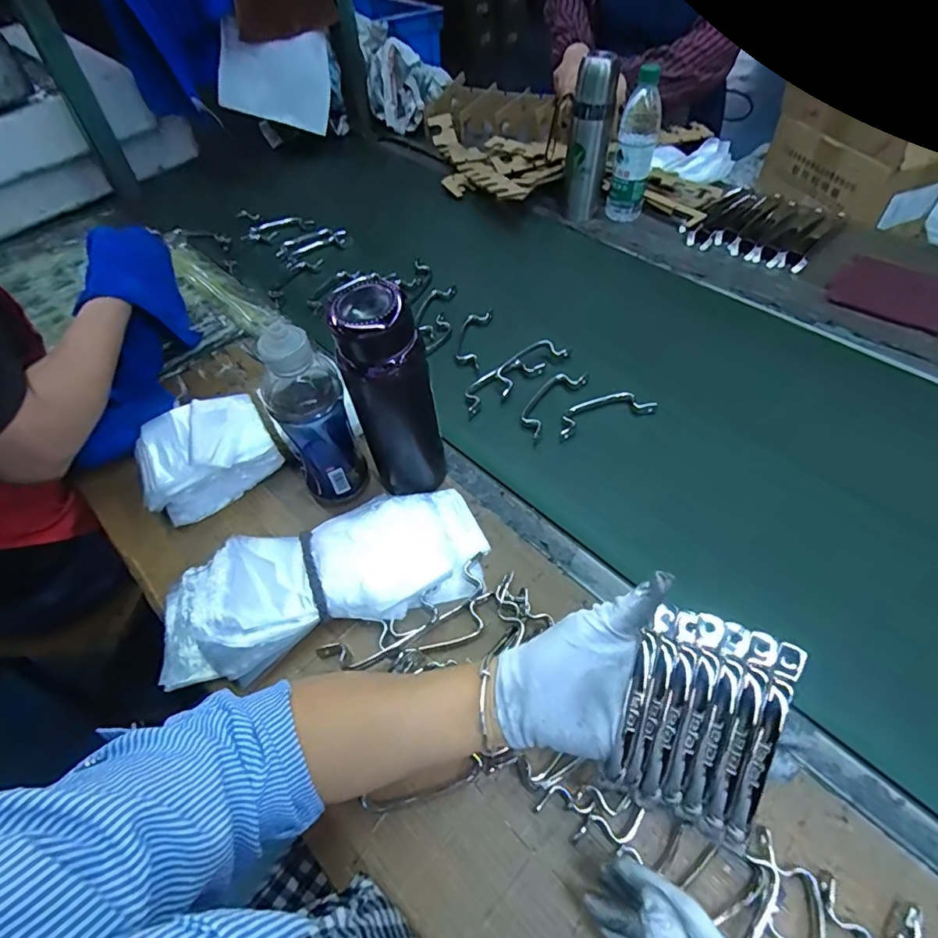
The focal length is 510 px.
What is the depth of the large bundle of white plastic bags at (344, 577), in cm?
50.0
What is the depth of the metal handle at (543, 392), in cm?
65.4
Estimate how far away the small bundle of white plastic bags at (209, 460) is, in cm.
58.4
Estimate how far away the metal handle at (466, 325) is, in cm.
73.6
